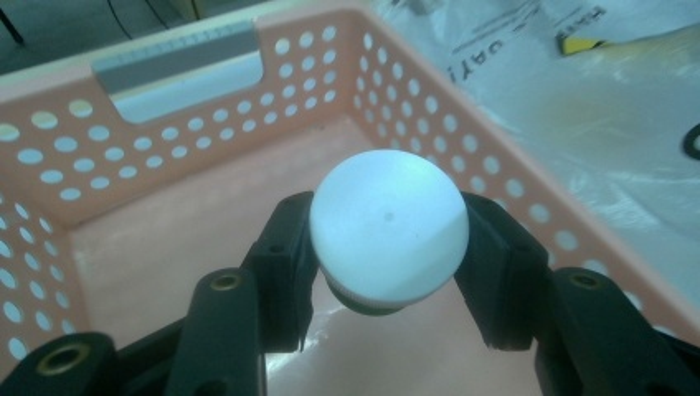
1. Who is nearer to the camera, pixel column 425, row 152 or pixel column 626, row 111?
Pixel column 425, row 152.
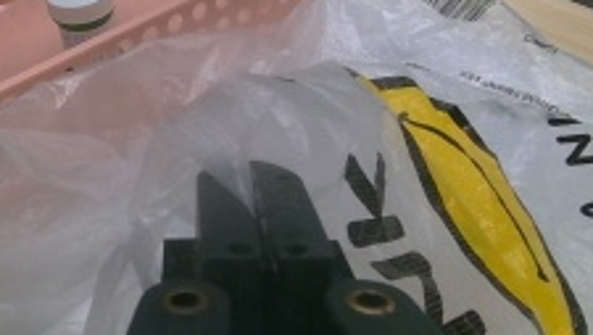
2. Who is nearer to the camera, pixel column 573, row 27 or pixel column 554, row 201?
Pixel column 554, row 201.
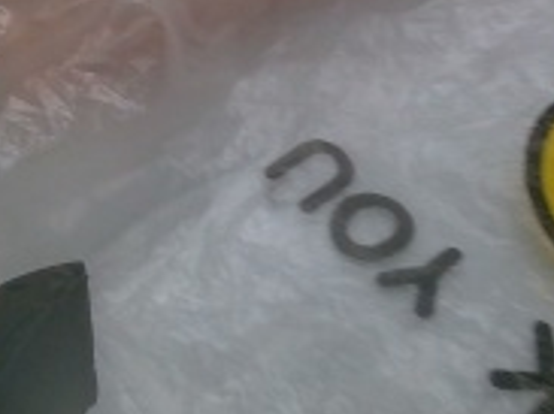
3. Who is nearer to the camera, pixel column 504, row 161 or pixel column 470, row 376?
Pixel column 470, row 376.
